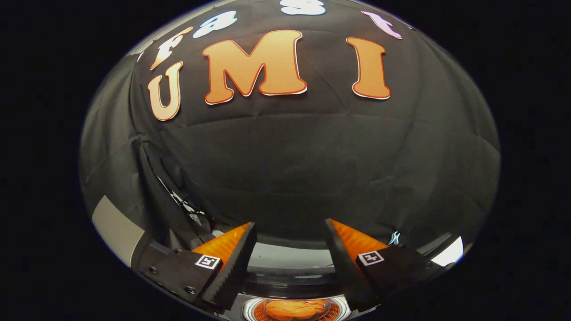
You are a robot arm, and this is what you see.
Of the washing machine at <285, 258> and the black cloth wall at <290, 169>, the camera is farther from the washing machine.
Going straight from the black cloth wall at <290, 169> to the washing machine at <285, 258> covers 0.721 m.
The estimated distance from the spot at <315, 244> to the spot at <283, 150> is 0.813 m.
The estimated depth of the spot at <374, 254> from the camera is 0.063 m.
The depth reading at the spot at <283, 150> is 0.543 m.
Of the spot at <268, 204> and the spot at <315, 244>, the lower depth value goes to the spot at <268, 204>.
